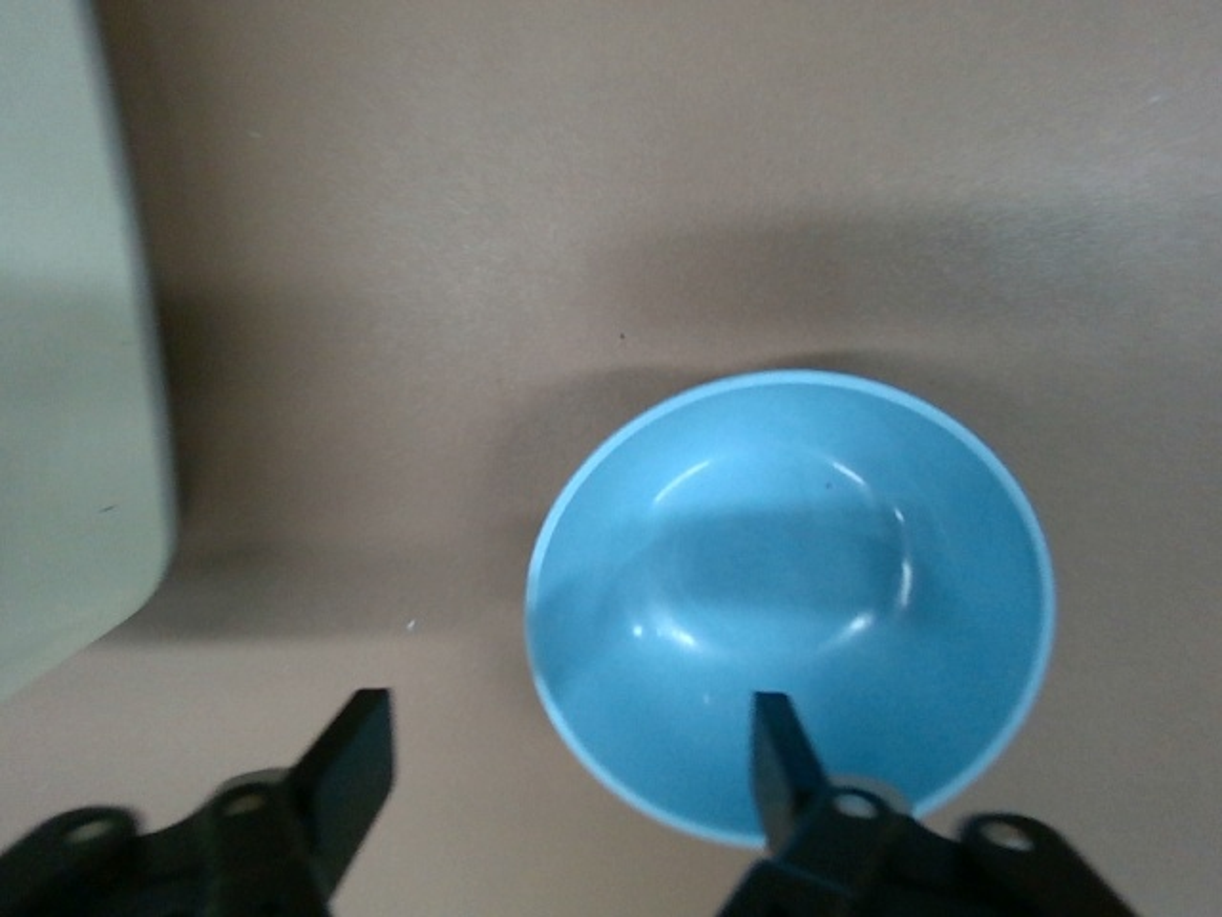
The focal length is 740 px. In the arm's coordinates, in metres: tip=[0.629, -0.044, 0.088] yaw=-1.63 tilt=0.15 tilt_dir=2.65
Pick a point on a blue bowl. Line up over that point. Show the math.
Blue bowl: at (799, 533)
Going straight down, the gripper lands at: (587, 664)
Gap right in the picture ≈ 0.061 m
Gap up in the picture ≈ 0.028 m
Picture right, in the arm's axes = (cos(yaw), sin(yaw)) = (cos(-1.63), sin(-1.63)) = (-0.059, -0.998)
Picture up, in the arm's axes = (-sin(yaw), cos(yaw)) = (0.998, -0.059)
Move = gap right * picture right + gap up * picture up = 0.061 * (-0.059, -0.998) + 0.028 * (0.998, -0.059) = (0.024, -0.063) m
New position = tip + move = (0.629, -0.044) + (0.024, -0.063) = (0.653, -0.107) m
Length of the move = sqrt(0.024^2 + (-0.063)^2) = 0.067 m
Lined up before the move (within 0.02 m)? 0.067 >= 0.02, so no
